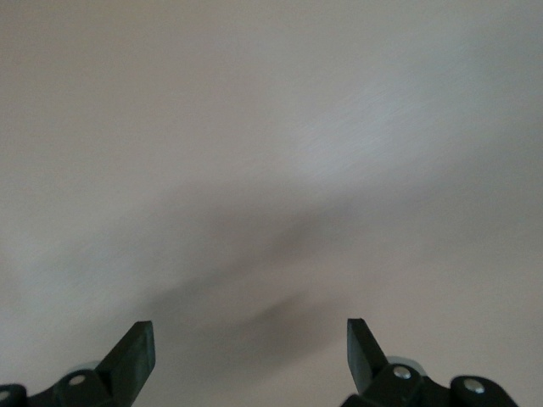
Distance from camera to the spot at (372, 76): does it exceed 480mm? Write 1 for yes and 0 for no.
0

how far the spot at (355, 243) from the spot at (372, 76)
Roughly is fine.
Approx. 111mm.

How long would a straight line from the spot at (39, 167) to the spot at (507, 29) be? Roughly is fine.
Approx. 325mm.

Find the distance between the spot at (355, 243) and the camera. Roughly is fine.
Approx. 221mm.

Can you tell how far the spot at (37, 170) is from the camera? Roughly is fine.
Approx. 226mm.

